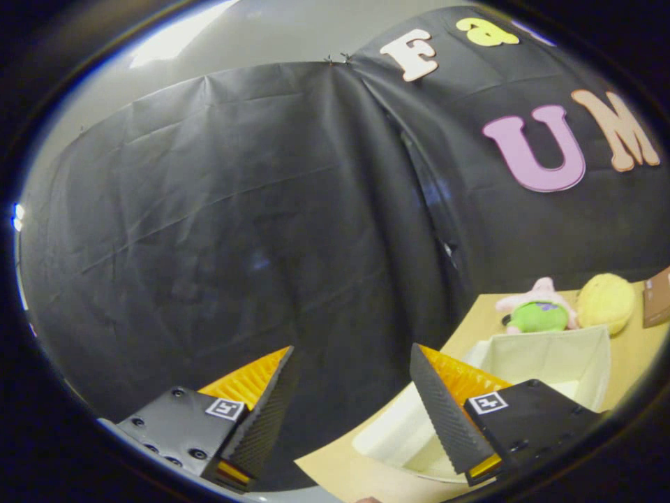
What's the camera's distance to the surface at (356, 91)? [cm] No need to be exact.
76

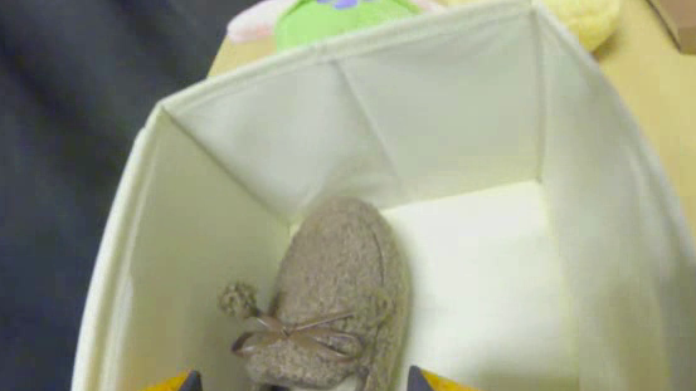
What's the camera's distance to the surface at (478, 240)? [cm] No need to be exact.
25

